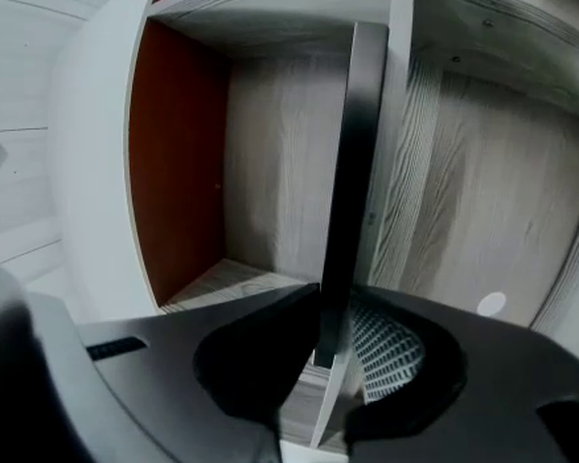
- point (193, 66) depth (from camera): 17.3 cm
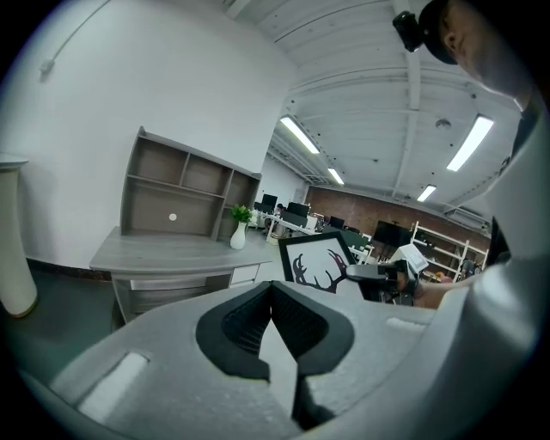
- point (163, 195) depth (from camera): 69.0 cm
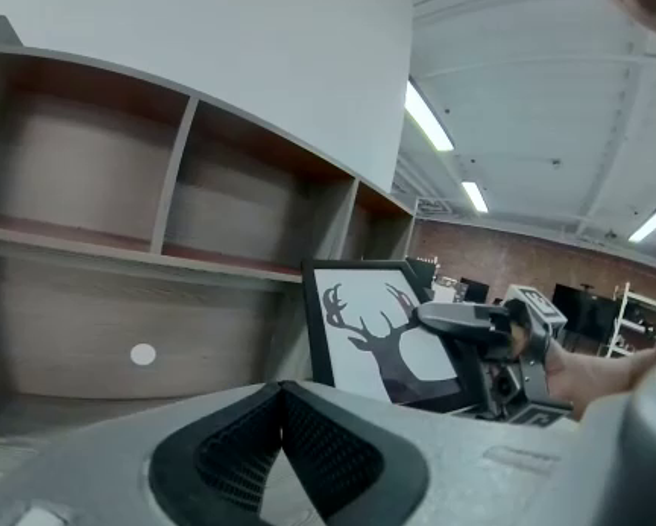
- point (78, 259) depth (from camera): 22.9 cm
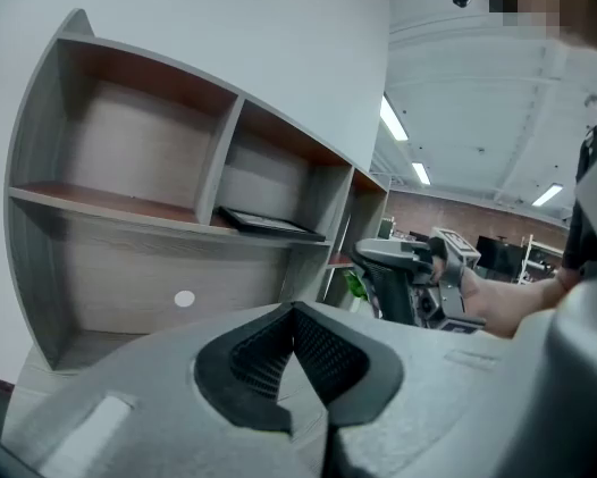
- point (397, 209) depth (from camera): 448.1 cm
